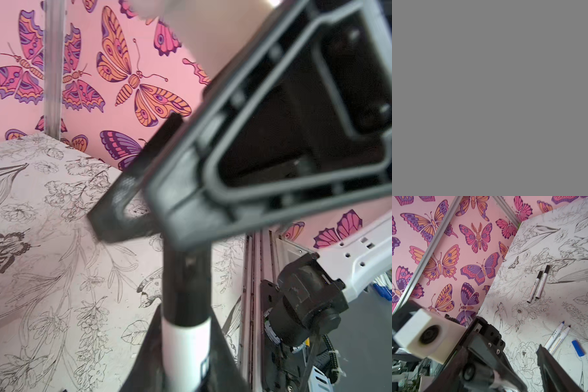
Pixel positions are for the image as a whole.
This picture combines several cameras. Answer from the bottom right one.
1. Would you need to slide right to line up with the blue cap at pixel (578,348)?
yes
2. Along the approach vector, what's the offset from the TCP to the blue cap at pixel (578,348) (centimetres)?
12.5 centimetres
